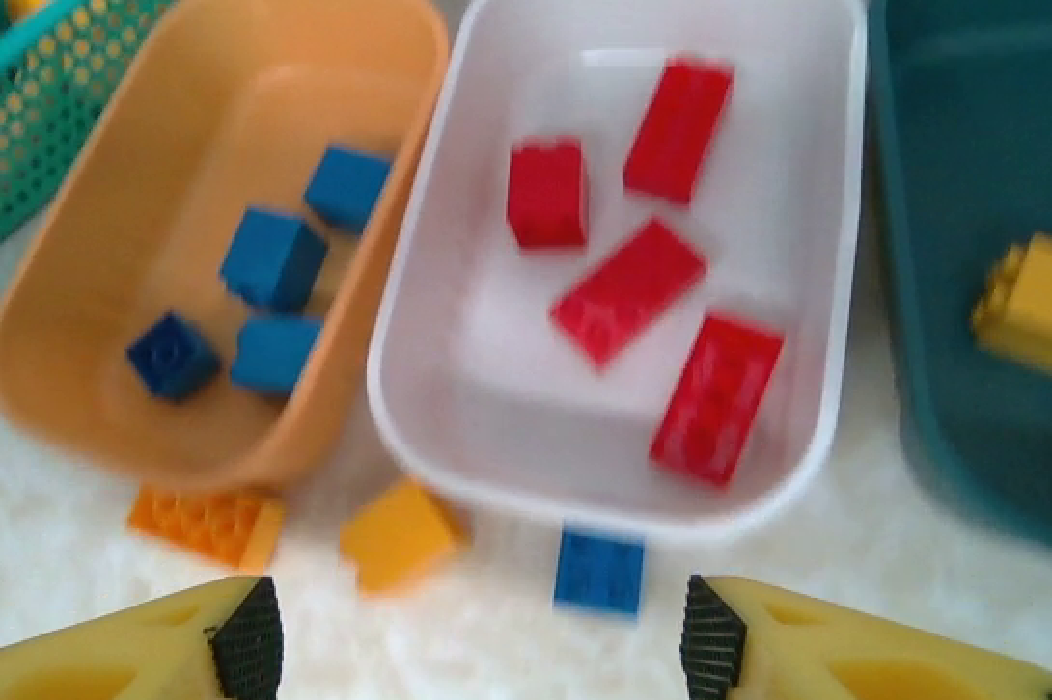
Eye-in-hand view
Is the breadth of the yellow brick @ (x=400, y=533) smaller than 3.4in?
yes
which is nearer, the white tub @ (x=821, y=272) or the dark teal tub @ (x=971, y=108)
The white tub is closer to the camera.
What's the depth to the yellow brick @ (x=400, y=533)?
The depth is 11.6in.
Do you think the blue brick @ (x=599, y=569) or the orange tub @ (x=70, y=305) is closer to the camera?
The nearer one is the blue brick.
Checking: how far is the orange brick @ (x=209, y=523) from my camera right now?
The orange brick @ (x=209, y=523) sits about 12.8in away.
